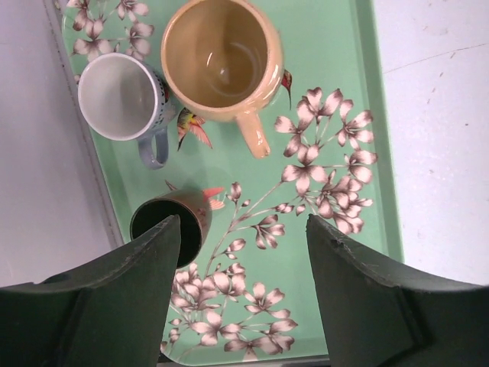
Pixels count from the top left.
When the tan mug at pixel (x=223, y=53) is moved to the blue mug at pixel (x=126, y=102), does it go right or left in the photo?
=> left
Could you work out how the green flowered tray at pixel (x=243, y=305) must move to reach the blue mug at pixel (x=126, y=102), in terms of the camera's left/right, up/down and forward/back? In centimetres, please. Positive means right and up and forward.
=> (-10.1, +22.0, -10.7)
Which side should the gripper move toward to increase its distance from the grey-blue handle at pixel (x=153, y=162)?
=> right
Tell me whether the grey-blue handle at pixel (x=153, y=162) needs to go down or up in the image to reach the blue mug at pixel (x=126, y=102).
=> up
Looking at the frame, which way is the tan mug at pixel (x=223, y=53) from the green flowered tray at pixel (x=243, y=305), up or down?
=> up
